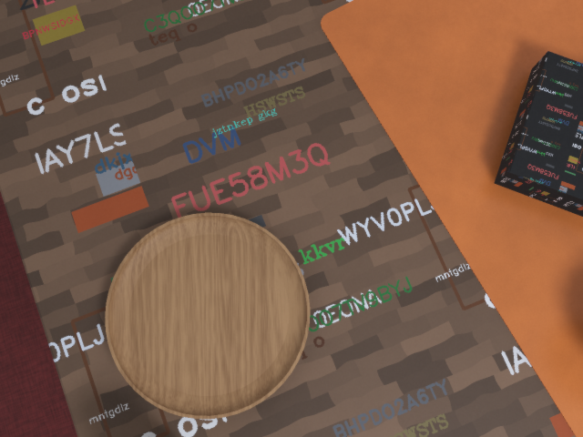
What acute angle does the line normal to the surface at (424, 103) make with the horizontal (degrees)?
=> 90
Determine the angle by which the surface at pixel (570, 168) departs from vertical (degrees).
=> 90
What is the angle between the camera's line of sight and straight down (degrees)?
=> 12
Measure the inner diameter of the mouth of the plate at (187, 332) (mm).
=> 152
